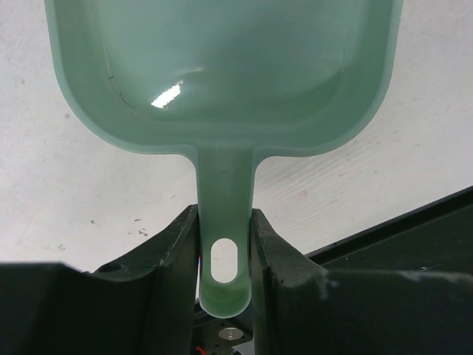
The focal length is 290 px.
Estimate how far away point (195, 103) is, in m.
0.160
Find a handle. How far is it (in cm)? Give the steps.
Position in the image: (225, 168)
Endpoints: (225, 146), (225, 317)
Span in pixels = 317 - 146 = 171 px
True span ≈ 8.3 cm
Distance = focal length × true span / span in pixels = 290 × 8.3 / 171 = 14.1 cm
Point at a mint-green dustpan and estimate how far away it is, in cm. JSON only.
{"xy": [227, 84], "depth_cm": 15.8}
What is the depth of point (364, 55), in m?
0.150
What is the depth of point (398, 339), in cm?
2.9
